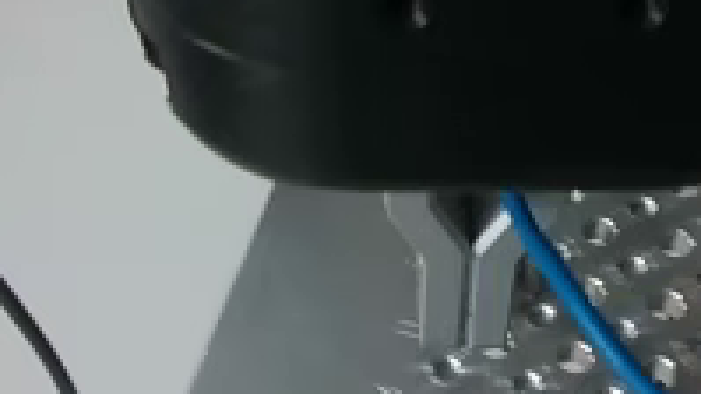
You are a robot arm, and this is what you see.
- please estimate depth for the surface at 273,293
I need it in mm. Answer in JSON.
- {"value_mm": 282}
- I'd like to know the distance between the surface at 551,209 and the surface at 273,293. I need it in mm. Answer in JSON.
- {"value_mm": 78}
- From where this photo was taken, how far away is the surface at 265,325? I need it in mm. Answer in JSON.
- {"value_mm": 277}
